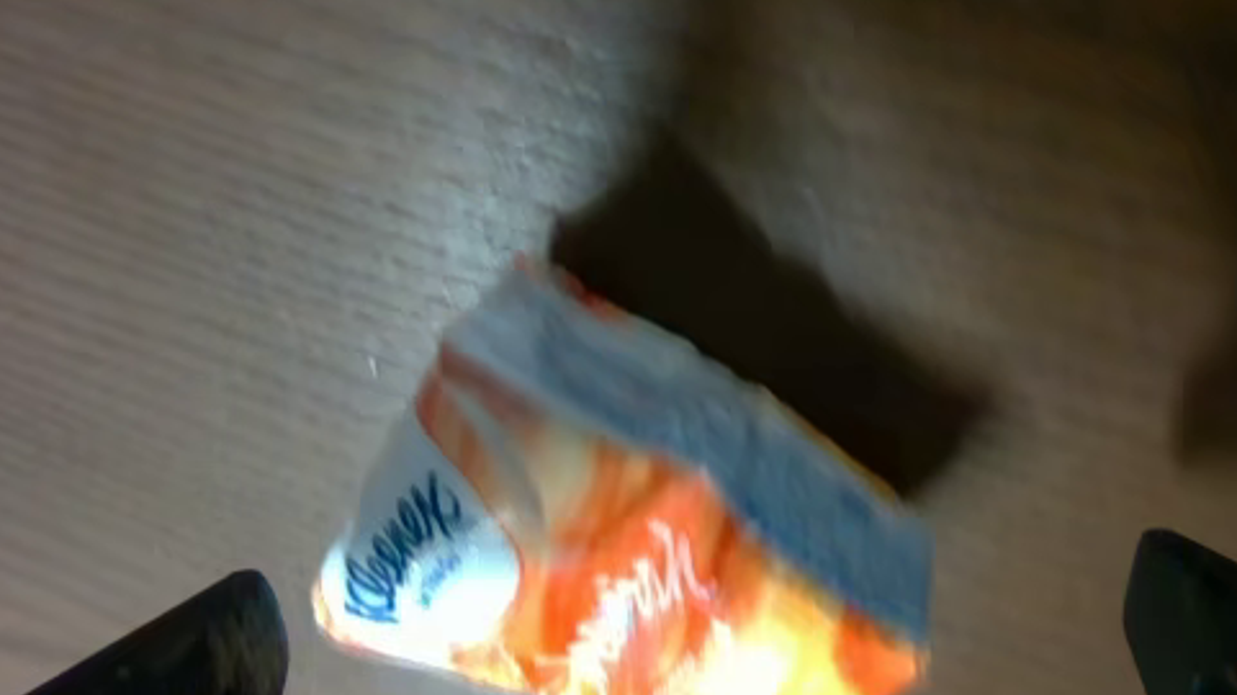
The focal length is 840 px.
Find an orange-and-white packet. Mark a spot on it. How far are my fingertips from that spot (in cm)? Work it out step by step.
Where the fingertips would meet: at (680, 625), depth ≈ 9.5 cm
Orange-and-white packet: at (623, 552), depth ≈ 9.6 cm
Ahead = object depth − fingertip depth = 9.6 − 9.5 = 0.1 cm
Right of the fingertips ≈ -0.7 cm
Down from the fingertips ≈ -0.8 cm
Distance = √(ahead² + right² + down²) = √(0.1² + (-0.7)² + (-0.8)²) = 1.1 cm
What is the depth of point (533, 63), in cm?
10.5
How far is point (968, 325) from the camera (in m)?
0.11
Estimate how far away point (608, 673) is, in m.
0.10
